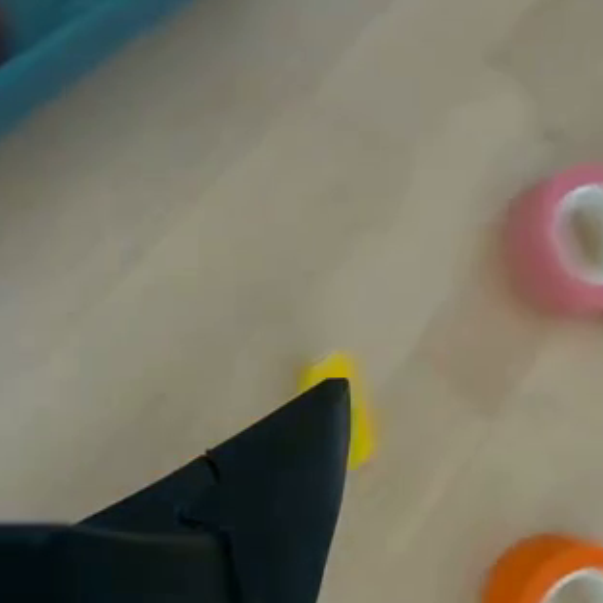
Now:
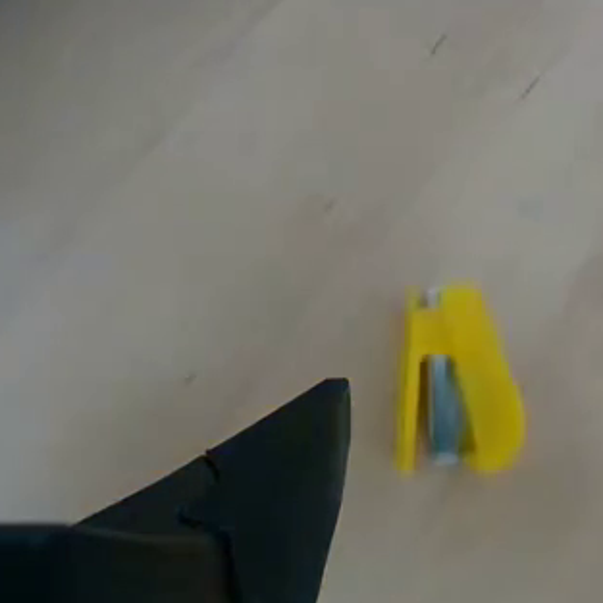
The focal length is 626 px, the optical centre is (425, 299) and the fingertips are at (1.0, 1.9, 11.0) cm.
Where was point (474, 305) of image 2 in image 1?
[346, 364]
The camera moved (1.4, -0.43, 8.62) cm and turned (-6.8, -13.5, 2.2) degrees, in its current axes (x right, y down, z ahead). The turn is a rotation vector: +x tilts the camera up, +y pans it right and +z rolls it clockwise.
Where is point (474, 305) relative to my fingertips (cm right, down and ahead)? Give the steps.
Same point in image 1: (346, 364)
Lens distortion: small
With the camera's turn undone = (346, 364) rotated by (6.8, 13.5, -2.2) degrees = (495, 289)
Parallax in x = 495 - 474 = 21 px
Pixels from centre = 495 - 425 = 70 px
Depth = (focal length × move right - pixels from centre × move ahead) / parallax = (626 × 1.4 - 70 × 8.62) / 21 = (876.4 - 603.4) / 21 = 273 / 21 = 13.0 cm
Right of the camera = (x - centre x) × depth / focal length = (474 - 425) × 13.0 / 626 = 1.0 cm
Down from the camera = (y - centre y) × depth / focal length = (305 - 299) × 13.0 / 626 = 0.1 cm
From the fingertips = (right, down, depth) - fingertips = (1.0, 0.1, 13.0) - (1.0, 1.9, 11.0) = (0.0, -1.8, 2.0) cm
Between the fingers? no
